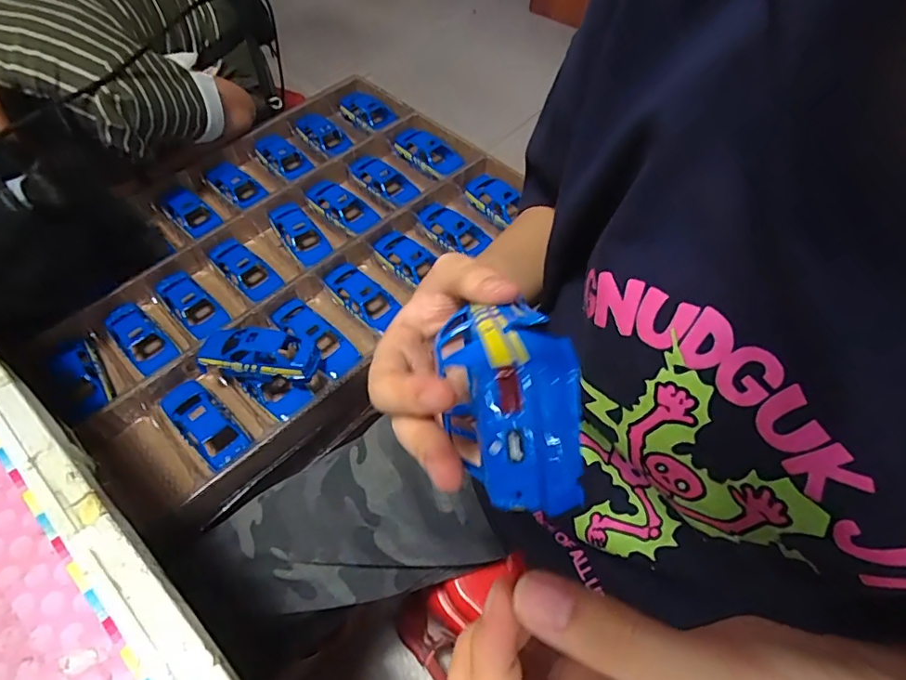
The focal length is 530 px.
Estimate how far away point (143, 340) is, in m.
0.613
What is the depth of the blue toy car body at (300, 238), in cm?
71.3
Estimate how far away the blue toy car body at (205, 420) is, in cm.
56.0
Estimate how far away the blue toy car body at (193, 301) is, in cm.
65.7
